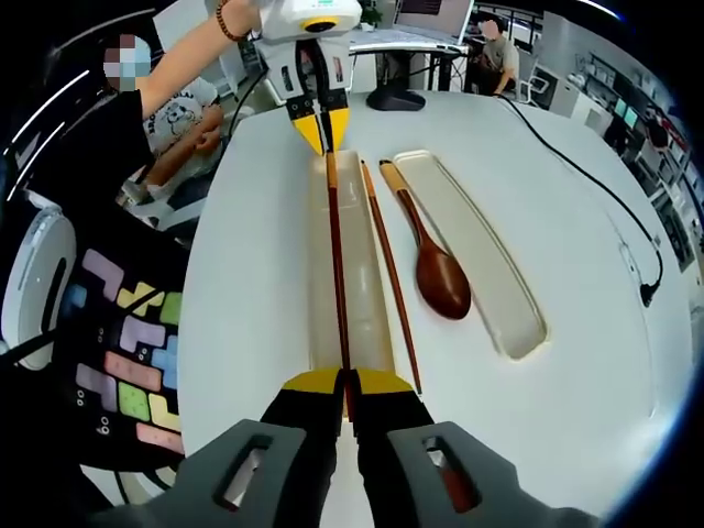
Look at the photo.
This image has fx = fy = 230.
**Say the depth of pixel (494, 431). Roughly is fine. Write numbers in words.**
four inches

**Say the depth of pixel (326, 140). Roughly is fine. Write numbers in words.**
eight inches

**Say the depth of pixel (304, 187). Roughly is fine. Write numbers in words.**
nine inches

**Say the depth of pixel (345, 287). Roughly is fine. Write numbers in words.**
seven inches

